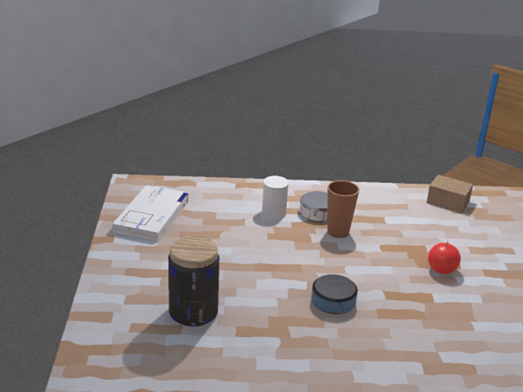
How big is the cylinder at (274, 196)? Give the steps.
True span: about 9.4 cm
Opposite edges: (273, 219), (276, 177)
Span in the image = sqrt((276 - 273)^2 + (219 - 177)^2) = 42 px
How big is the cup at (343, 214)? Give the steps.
True span: about 12.1 cm
Opposite edges: (343, 180), (343, 237)
Span in the image = 237 - 180 = 57 px
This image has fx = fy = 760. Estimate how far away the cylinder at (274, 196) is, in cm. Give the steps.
Distance from the camera = focal length * true span / span in the image = 760 * 9.4 / 42 = 170.1 cm
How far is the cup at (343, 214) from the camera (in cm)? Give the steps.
Distance from the camera = focal length * true span / span in the image = 760 * 12.1 / 57 = 161.3 cm
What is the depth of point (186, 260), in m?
1.283
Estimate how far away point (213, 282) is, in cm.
132.0
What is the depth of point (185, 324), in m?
1.343
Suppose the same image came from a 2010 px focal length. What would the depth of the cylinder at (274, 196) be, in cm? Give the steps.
Distance from the camera = focal length * true span / span in the image = 2010 * 9.4 / 42 = 449.9 cm
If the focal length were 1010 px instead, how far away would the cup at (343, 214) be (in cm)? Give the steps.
Distance from the camera = focal length * true span / span in the image = 1010 * 12.1 / 57 = 214.4 cm
